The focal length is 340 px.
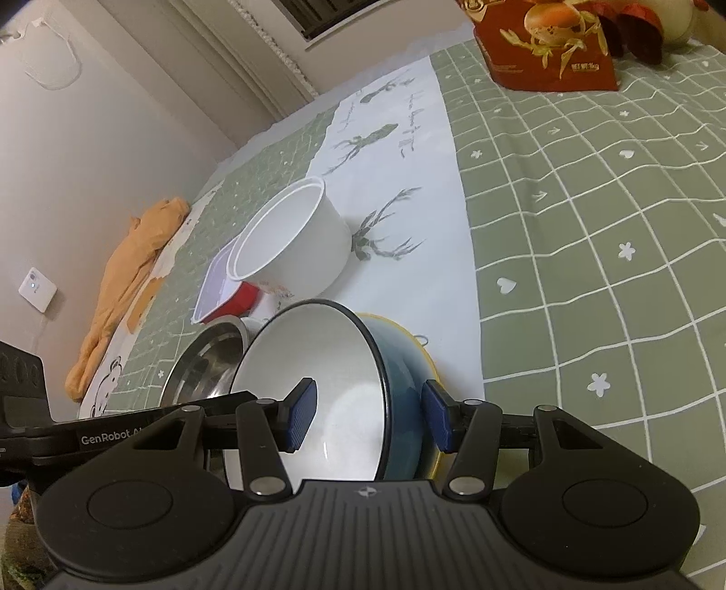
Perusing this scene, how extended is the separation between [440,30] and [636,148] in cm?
190.0

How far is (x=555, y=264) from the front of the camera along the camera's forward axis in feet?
0.717

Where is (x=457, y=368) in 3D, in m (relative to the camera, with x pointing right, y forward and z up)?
(0.059, 0.218, -0.040)

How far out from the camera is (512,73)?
1.249 feet

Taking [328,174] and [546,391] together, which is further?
[328,174]

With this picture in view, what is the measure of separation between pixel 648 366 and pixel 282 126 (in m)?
1.370

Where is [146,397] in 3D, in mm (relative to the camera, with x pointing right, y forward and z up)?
(-385, 483, -156)

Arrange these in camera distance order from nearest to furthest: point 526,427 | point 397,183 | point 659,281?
point 526,427, point 659,281, point 397,183

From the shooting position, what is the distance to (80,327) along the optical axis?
3.225ft

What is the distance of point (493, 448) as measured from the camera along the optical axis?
70mm

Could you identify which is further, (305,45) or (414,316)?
(305,45)

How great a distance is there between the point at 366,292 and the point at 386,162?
9.44 inches

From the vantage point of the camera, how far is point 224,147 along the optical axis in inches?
68.60

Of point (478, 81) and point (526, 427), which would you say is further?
point (478, 81)

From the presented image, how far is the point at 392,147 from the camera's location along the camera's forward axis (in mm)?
476

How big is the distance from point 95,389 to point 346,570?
109.3cm

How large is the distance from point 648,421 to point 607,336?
59 millimetres

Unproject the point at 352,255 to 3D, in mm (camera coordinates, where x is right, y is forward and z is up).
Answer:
(-17, 365, 57)

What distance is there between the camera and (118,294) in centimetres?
100.5

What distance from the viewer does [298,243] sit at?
11.81 inches

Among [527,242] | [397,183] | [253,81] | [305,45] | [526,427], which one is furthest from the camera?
[253,81]

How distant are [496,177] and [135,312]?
0.995 metres

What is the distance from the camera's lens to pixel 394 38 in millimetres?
1543
